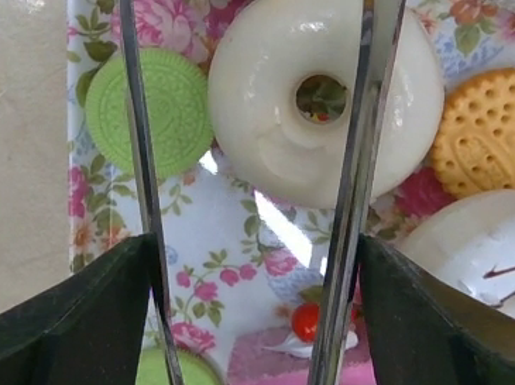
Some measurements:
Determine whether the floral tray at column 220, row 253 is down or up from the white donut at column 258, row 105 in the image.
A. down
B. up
A
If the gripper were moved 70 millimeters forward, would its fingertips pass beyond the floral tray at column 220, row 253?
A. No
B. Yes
B
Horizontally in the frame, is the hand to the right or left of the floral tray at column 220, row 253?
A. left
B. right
B
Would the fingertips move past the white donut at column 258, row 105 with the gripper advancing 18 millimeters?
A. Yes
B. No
B
